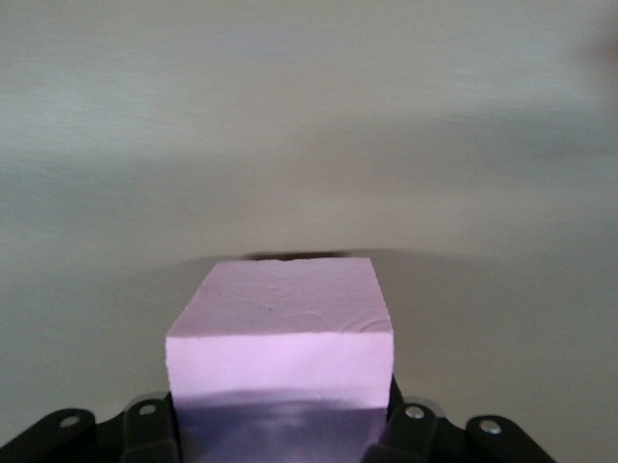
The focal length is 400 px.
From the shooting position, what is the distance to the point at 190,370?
10.7cm

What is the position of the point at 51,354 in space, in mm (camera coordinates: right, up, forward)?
(-124, -60, 192)

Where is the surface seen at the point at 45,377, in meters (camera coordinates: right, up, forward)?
(-0.130, -0.072, 0.195)

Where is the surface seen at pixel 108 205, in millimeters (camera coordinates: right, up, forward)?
(-87, 11, 174)

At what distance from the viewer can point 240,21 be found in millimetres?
155

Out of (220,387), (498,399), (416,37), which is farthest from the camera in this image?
(498,399)

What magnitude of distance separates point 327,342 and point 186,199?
0.322ft

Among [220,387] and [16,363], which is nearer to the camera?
[220,387]

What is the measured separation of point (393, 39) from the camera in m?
0.15

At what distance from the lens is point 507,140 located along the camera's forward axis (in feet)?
0.53

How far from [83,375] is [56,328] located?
2.7cm

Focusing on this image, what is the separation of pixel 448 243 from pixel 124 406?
0.18 m

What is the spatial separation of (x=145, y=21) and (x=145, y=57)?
0.01m

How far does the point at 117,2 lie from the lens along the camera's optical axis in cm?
15.5

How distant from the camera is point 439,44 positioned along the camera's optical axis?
0.507 feet

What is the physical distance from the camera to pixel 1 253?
0.18m

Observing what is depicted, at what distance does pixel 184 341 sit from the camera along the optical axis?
0.10 meters

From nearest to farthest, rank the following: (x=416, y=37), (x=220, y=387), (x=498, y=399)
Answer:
(x=220, y=387)
(x=416, y=37)
(x=498, y=399)

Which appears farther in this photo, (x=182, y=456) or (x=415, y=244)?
(x=415, y=244)

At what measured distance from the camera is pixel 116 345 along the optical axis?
0.622 ft

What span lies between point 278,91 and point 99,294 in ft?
0.40

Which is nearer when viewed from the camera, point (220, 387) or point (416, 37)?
point (220, 387)

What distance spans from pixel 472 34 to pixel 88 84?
0.15 m
